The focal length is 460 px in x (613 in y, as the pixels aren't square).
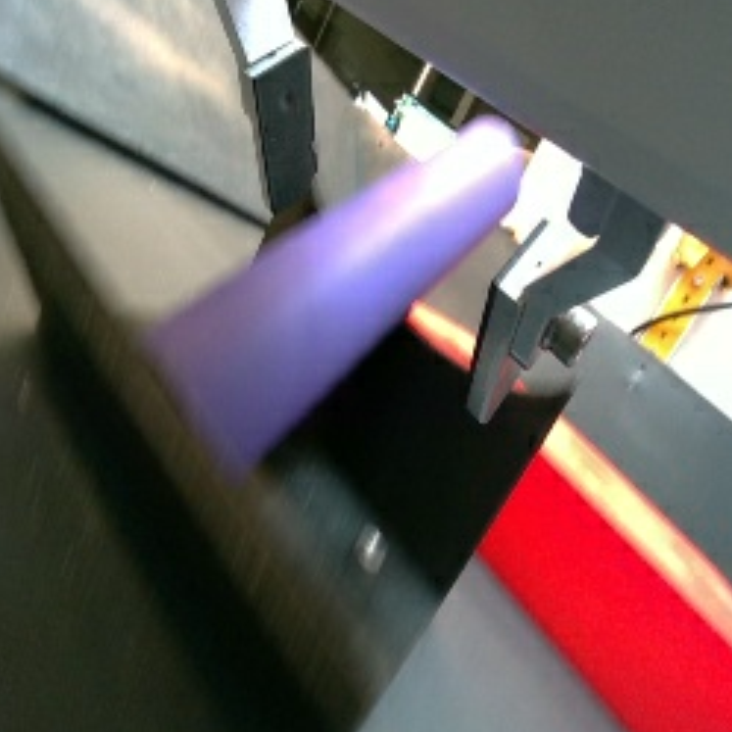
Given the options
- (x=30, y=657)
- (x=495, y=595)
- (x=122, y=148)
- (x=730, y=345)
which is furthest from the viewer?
(x=730, y=345)

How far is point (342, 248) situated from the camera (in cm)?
11.8

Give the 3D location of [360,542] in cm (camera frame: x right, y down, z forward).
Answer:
(-0.2, 3.9, 13.6)

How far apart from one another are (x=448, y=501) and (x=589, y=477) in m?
0.104

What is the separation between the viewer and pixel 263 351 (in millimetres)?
98

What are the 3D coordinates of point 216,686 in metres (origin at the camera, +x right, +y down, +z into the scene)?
(-0.029, 0.047, 0.088)

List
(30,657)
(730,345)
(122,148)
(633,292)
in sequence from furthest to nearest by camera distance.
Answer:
1. (633,292)
2. (730,345)
3. (122,148)
4. (30,657)

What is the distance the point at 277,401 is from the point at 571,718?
149mm

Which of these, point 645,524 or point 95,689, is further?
point 645,524

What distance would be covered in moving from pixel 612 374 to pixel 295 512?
0.494 m

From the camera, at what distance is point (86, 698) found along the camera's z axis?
73 millimetres

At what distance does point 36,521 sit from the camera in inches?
3.46

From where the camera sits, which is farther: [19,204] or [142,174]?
[142,174]

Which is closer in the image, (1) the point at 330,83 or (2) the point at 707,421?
(2) the point at 707,421

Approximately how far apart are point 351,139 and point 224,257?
1.331 feet

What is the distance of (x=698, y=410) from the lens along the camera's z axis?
0.494 meters

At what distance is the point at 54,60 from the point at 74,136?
0.110 ft

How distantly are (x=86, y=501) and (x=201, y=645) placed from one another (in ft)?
0.114

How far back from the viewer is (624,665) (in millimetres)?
191

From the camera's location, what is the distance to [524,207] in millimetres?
652

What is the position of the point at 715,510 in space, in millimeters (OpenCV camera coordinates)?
(358, 111, 473)

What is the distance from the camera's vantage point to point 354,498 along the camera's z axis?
6.27 inches

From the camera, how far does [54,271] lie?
0.088 m
